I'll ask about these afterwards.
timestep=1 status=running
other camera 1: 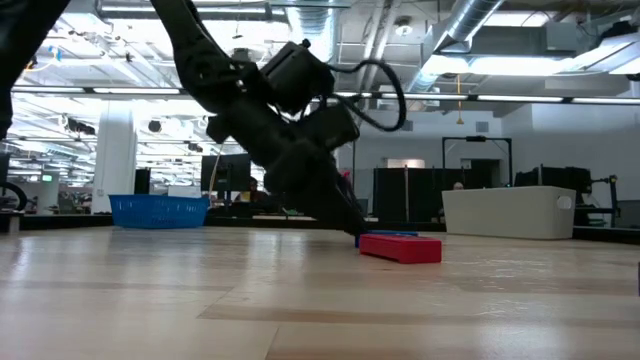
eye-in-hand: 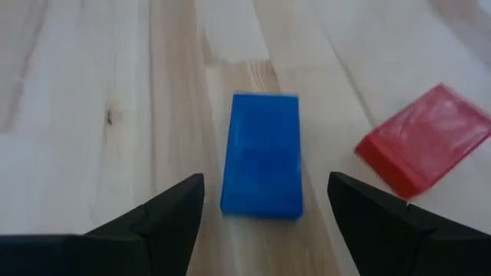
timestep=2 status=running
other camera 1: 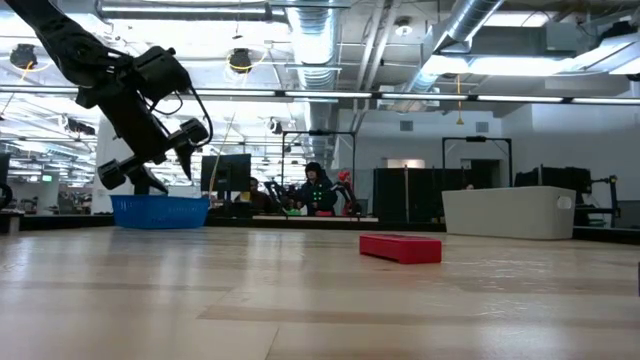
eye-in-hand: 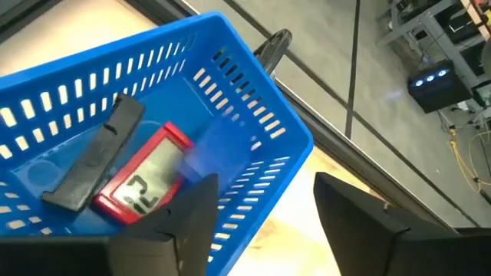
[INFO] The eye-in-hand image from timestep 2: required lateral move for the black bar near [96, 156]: left
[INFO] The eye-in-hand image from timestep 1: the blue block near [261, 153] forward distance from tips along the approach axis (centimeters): 0.8
